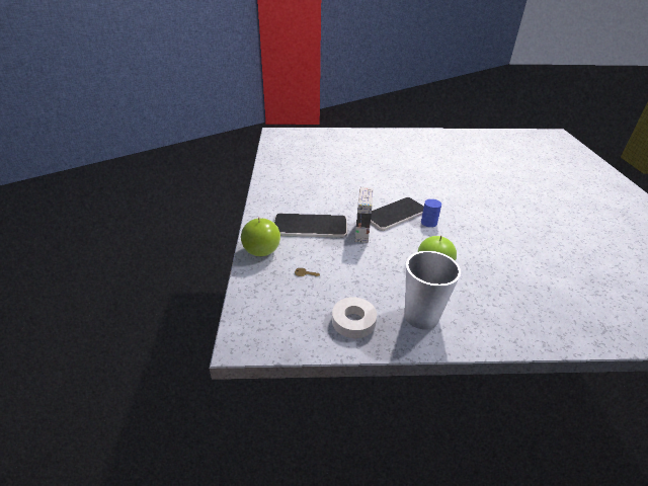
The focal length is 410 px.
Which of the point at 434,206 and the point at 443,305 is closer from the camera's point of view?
the point at 443,305

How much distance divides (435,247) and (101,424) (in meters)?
1.159

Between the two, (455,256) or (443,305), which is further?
(455,256)

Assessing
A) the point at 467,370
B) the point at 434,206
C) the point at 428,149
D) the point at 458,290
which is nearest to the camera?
the point at 467,370

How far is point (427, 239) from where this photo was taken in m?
0.744

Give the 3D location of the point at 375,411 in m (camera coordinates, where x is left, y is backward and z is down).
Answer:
(-0.162, -1.306, 0.535)

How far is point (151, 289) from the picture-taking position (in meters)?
1.728

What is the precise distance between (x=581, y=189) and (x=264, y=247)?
0.808 meters

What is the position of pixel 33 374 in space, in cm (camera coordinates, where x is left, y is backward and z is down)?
(98.0, -139.0, 44.3)

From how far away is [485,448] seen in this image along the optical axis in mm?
1220

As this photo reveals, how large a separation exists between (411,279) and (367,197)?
0.814 ft

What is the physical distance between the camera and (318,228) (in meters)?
0.853

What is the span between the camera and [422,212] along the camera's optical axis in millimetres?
913

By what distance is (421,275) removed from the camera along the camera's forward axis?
66.1cm

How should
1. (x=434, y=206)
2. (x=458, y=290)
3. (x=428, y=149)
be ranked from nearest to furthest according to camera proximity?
1. (x=458, y=290)
2. (x=434, y=206)
3. (x=428, y=149)

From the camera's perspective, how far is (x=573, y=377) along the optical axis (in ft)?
4.668

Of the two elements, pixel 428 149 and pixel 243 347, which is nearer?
pixel 243 347

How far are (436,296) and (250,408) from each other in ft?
3.051

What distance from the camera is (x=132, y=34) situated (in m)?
2.416

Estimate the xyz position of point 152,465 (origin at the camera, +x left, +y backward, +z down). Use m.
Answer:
(0.485, -1.162, 0.628)

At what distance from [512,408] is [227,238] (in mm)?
1403

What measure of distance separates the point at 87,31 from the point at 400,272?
7.984ft

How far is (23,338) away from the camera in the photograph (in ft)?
4.949
